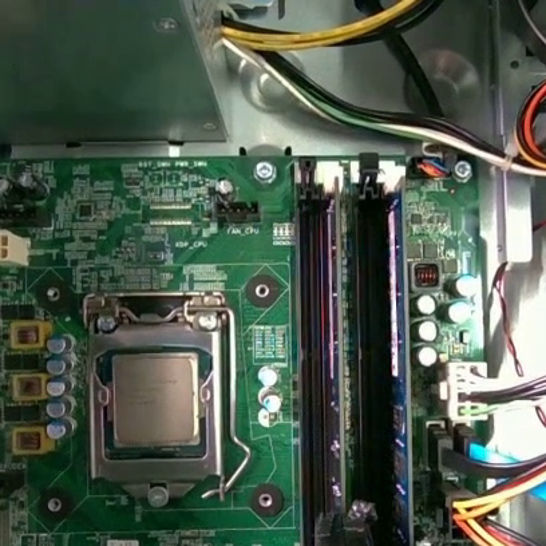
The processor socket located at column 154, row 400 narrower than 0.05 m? Yep.
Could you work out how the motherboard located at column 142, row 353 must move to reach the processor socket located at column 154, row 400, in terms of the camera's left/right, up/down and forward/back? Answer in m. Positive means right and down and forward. 0.004, 0.016, -0.001
